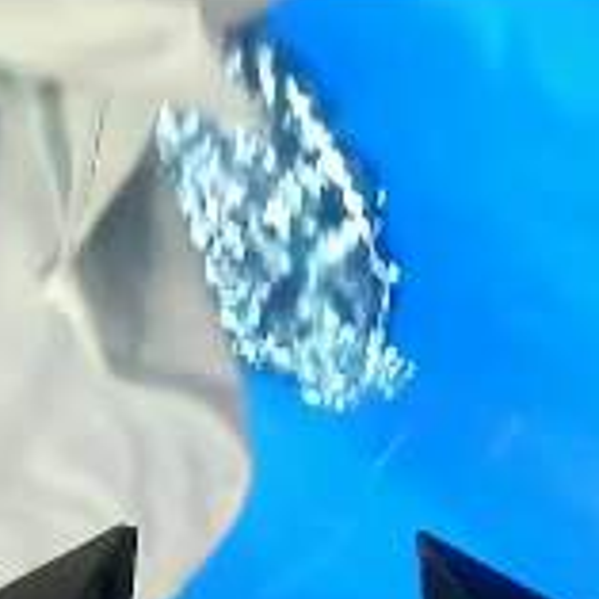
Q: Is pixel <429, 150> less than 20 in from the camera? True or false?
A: true
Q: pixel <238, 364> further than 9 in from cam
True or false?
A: true
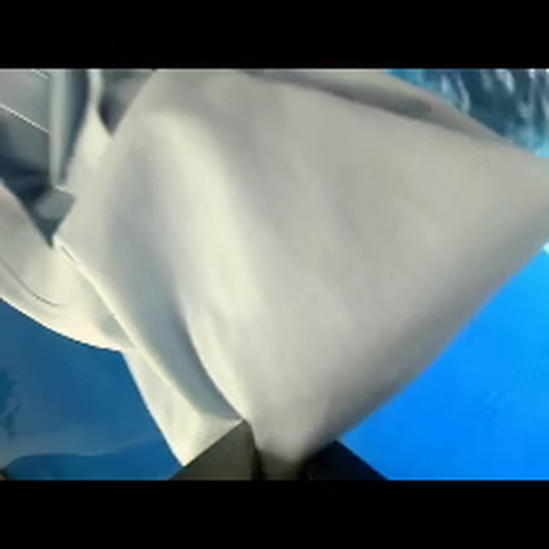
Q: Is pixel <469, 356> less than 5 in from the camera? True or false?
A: false
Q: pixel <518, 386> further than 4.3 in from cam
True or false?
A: true
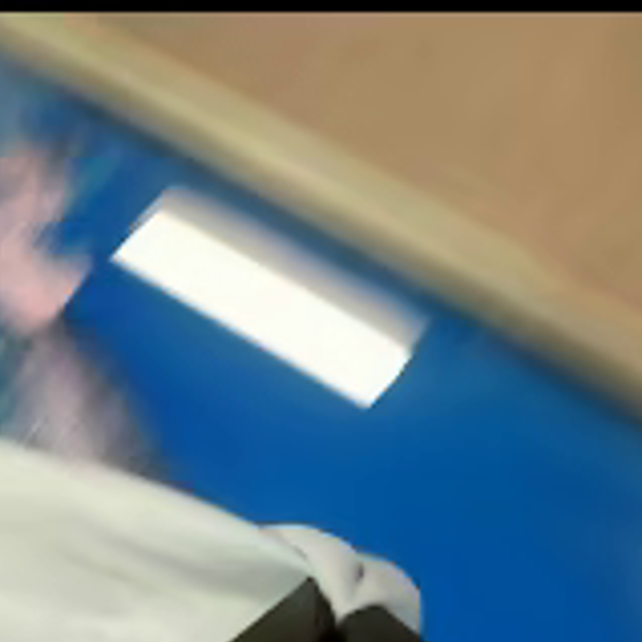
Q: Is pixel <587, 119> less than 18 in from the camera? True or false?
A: false
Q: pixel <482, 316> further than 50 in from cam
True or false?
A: false
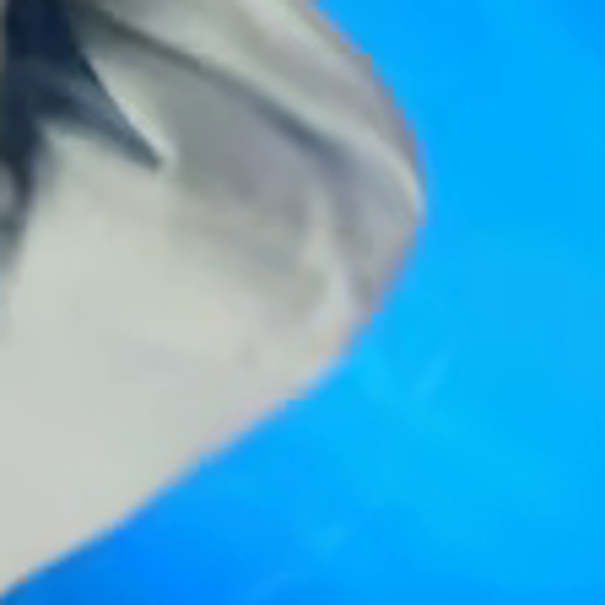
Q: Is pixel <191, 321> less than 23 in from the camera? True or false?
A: true
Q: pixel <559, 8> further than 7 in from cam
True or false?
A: true
